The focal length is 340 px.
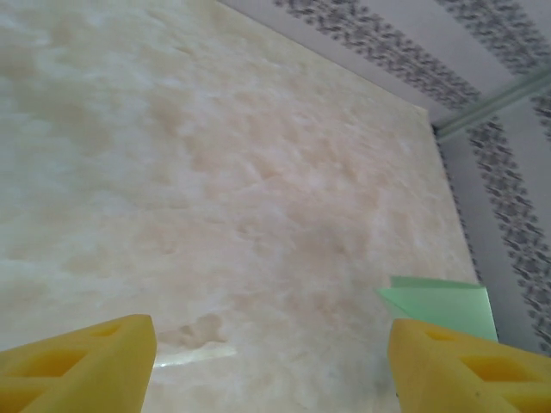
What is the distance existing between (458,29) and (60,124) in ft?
2.009

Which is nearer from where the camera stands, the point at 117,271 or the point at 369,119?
the point at 117,271

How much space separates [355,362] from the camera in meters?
0.396

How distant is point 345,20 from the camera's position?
1.710ft

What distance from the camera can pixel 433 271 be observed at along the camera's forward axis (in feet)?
1.874

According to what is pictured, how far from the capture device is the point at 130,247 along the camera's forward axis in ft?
0.942

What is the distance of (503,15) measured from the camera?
0.546 meters

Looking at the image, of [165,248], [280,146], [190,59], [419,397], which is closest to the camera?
[419,397]

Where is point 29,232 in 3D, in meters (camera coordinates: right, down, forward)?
(-0.177, 0.017, 0.247)

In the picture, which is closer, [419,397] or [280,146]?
[419,397]

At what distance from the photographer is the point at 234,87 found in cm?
42.6

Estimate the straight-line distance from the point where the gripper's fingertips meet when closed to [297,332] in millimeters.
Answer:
286

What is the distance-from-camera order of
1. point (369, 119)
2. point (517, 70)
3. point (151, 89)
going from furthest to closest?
point (517, 70)
point (369, 119)
point (151, 89)

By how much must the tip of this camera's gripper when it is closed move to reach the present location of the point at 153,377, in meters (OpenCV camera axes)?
(-0.093, 0.098, 0.171)

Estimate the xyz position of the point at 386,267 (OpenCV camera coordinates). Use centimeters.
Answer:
(17.1, 8.4, 49.4)

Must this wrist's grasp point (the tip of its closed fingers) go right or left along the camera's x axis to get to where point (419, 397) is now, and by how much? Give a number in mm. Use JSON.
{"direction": "right", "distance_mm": 33}

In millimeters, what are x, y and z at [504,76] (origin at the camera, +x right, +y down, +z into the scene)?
(481, -274, 688)

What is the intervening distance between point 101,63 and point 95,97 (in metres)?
0.041

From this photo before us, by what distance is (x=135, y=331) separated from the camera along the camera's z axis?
81mm

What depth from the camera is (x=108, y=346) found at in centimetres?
7.1

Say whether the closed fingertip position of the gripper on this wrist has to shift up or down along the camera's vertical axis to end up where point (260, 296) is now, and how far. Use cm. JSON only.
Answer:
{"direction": "down", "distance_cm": 5.5}

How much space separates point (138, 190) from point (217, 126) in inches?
5.03

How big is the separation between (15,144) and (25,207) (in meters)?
0.052

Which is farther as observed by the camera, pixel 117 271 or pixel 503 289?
pixel 503 289

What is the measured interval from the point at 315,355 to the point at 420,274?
0.879ft

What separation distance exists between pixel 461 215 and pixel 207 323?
68.0 cm

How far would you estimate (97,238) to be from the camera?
0.274m
